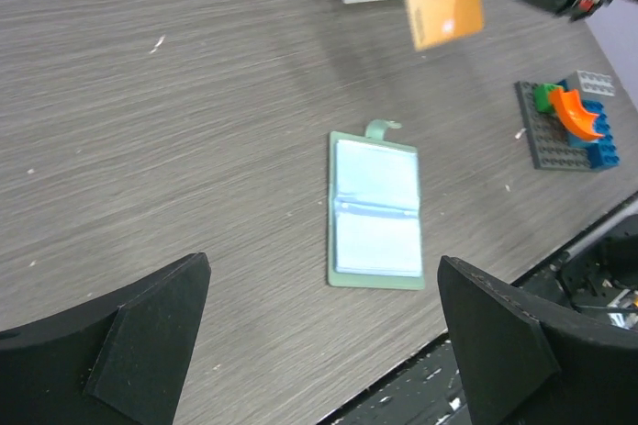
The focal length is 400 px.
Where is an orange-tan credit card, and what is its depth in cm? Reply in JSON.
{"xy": [444, 14], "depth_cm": 30.6}
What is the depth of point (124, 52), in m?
0.358
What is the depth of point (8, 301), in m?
0.280
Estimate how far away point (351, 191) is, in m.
0.398
